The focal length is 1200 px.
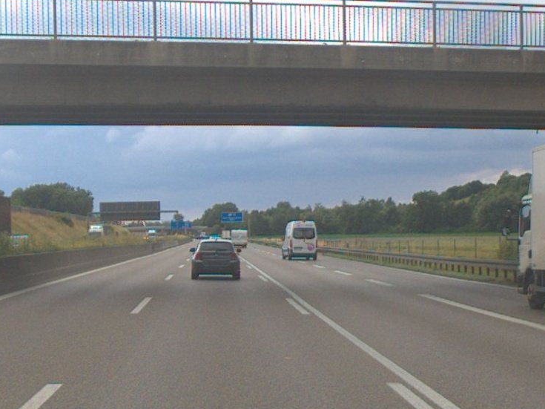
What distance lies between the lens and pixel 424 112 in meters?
35.6

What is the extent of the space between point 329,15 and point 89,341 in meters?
15.9

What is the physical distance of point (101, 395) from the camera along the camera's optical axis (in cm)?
1149

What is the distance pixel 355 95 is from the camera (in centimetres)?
3266

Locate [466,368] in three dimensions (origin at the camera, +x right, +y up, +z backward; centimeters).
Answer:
(228, -183, -1405)

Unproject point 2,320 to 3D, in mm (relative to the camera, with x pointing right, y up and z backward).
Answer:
(-5072, -2066, -22354)

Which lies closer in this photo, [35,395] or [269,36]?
[35,395]

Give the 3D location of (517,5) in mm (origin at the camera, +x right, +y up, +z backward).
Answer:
(6621, 5112, -32580)

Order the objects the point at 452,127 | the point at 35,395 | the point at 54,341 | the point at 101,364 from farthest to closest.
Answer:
the point at 452,127 > the point at 54,341 > the point at 101,364 > the point at 35,395

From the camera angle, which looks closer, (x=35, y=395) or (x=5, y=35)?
(x=35, y=395)

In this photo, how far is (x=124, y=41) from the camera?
98.7 feet

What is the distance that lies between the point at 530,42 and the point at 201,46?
359 inches

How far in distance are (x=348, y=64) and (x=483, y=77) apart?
4245 millimetres

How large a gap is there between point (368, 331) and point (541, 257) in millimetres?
8042

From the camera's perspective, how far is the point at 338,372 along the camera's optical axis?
1342 centimetres

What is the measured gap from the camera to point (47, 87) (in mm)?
30693

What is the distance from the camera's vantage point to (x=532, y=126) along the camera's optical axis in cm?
4134

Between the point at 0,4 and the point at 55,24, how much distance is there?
1.43 m

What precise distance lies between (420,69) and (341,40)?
88.8 inches

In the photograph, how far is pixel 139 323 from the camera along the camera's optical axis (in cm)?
2128

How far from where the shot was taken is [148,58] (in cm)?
3012

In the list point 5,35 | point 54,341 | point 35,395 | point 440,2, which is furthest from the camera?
point 440,2

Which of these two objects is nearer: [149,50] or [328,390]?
[328,390]
